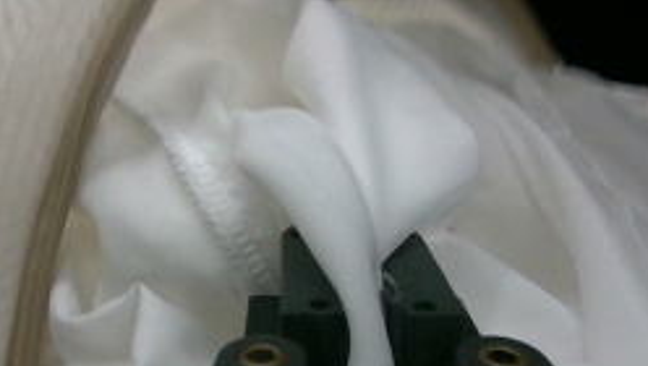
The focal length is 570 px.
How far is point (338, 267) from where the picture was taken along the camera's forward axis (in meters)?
0.083

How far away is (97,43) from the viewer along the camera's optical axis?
91 millimetres

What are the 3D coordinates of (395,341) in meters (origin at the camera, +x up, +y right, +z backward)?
(-0.022, 0.010, -0.079)

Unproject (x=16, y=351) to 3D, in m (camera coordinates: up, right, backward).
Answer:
(-0.029, -0.053, -0.094)

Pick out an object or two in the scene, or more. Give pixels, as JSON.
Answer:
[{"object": "stitched hem", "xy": [212, 181]}]

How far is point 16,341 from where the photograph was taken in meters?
0.094

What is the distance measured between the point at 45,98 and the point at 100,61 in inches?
0.41

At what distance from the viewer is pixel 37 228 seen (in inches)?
3.63

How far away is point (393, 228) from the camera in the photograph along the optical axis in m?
0.093

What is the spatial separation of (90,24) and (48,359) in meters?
0.057

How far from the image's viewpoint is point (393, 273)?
0.285ft

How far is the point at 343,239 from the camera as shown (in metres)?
0.085

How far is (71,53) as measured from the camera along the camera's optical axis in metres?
0.090
